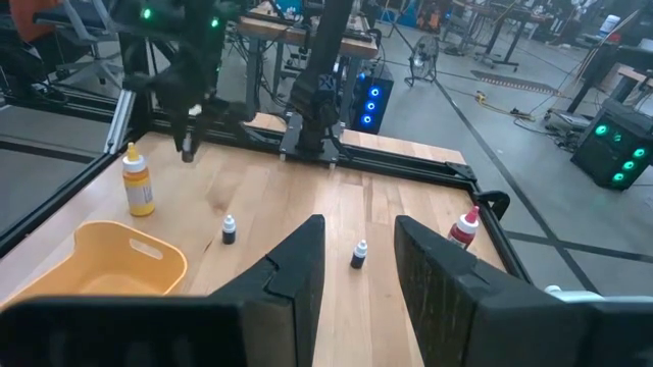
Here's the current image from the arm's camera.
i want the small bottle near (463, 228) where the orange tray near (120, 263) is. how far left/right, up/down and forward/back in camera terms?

Left by 45.6 centimeters, down by 3.2 centimeters, back by 8.2 centimeters

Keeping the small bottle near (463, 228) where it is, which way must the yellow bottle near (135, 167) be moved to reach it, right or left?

Right

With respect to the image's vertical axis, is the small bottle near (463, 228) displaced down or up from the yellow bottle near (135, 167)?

Down

